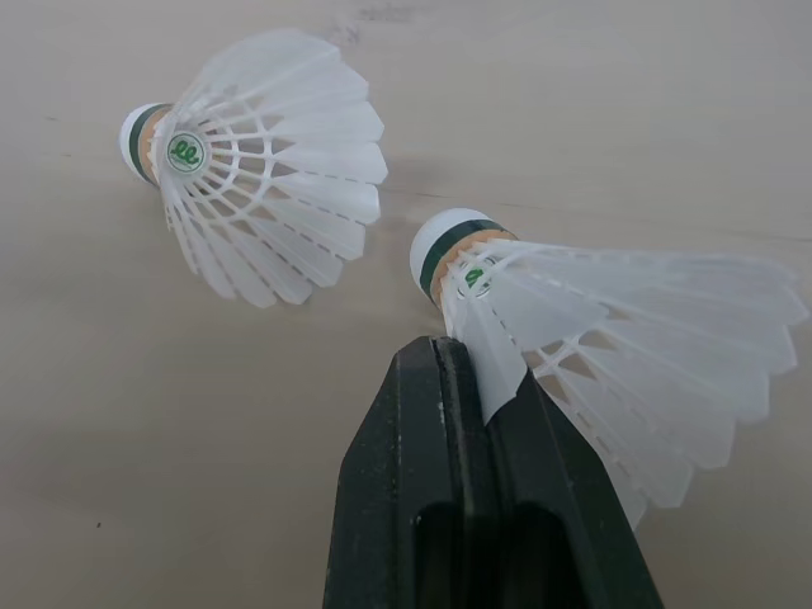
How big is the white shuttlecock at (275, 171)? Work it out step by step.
Physical size ≈ 6.6 cm
Edges: (209, 61), (339, 275)
Apparent size = √((339 - 209)² + (275 - 61)²) = 250 px
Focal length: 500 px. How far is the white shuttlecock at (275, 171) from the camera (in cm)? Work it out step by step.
Depth = focal length · physical size / apparent size = 500 · 6.6 / 250 = 13.2 cm
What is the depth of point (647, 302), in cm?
8.5
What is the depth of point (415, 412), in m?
0.07
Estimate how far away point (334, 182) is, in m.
0.14
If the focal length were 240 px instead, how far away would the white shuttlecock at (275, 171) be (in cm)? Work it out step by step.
Depth = focal length · physical size / apparent size = 240 · 6.6 / 250 = 6.3 cm
